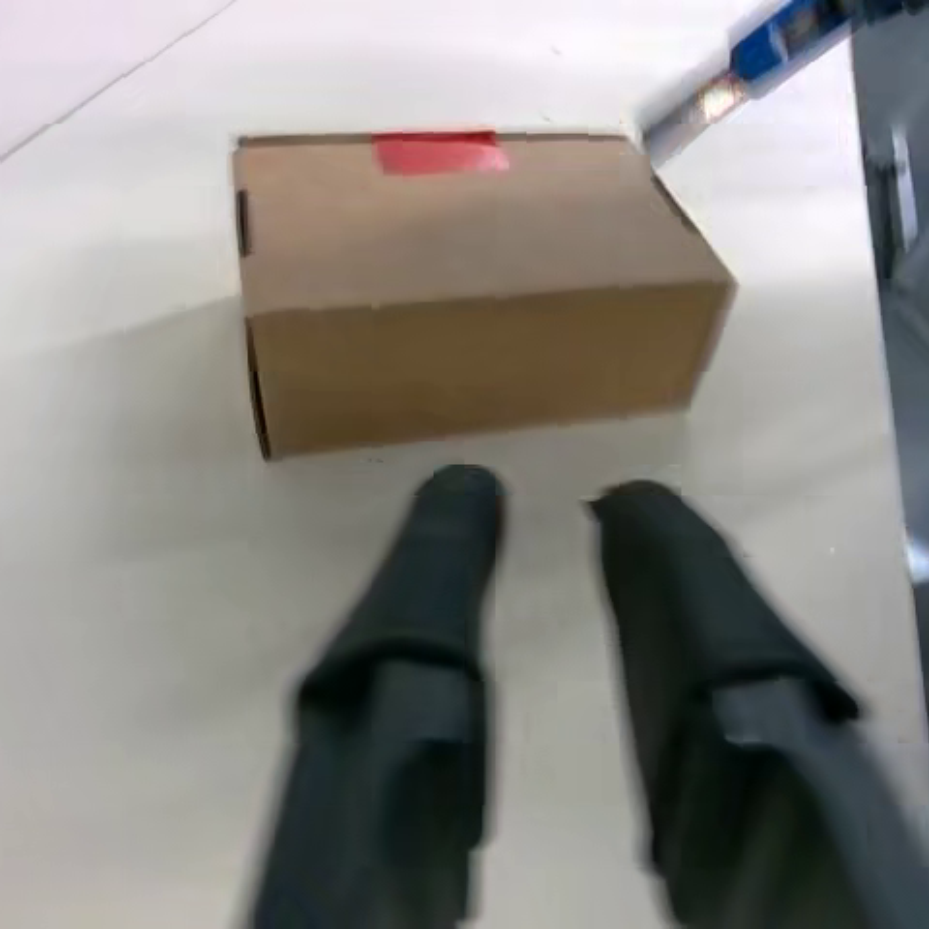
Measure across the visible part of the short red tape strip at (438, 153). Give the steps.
True size ≈ 4.4 cm
Endpoints: (376, 155), (504, 151)
Size in pixels = √((504 - 376)² + (155 - 151)²) = 128 px
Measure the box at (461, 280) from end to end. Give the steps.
True size ≈ 14.2 cm
Endpoints: (244, 299), (717, 258)
Size in pixels = √((717 - 244)² + (299 - 258)²) = 475 px
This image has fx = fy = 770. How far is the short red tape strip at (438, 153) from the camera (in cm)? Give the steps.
Distance = focal length · true size / size in pixels = 770 · 4.4 / 128 = 26.5 cm
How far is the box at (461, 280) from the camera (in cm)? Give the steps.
Distance = focal length · true size / size in pixels = 770 · 14.2 / 475 = 23.0 cm
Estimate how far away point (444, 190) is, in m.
0.247
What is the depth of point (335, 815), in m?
0.061
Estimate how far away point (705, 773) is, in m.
0.063
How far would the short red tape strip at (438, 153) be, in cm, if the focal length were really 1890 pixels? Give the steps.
Distance = focal length · true size / size in pixels = 1890 · 4.4 / 128 = 65.0 cm
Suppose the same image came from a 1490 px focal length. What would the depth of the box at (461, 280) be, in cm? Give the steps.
Distance = focal length · true size / size in pixels = 1490 · 14.2 / 475 = 44.5 cm
